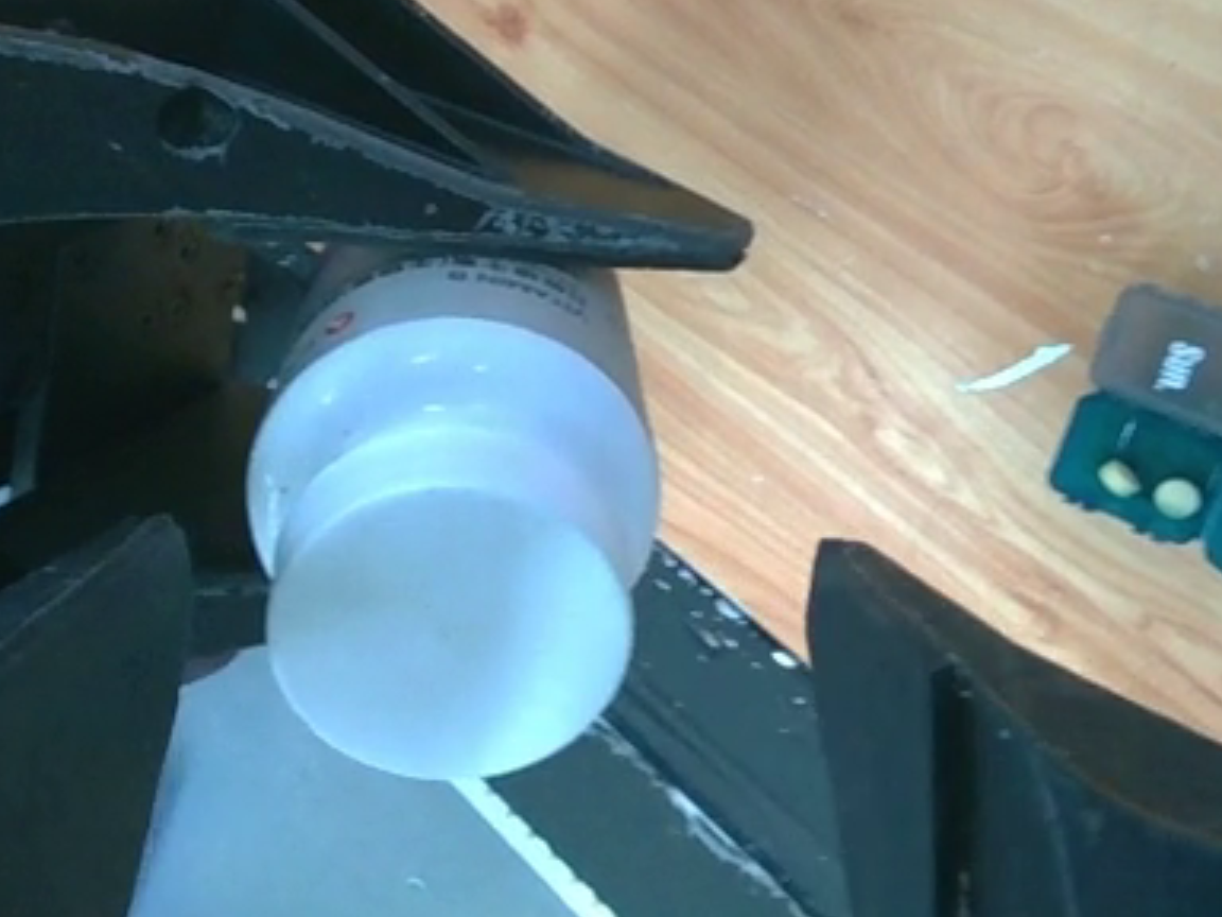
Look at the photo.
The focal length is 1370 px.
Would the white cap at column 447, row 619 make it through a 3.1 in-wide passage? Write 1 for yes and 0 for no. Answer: 1
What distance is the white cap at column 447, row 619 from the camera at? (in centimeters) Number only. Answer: 14.2
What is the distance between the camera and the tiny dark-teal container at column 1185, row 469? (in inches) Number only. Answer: 13.6
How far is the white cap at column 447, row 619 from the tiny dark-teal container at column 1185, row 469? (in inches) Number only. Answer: 10.4
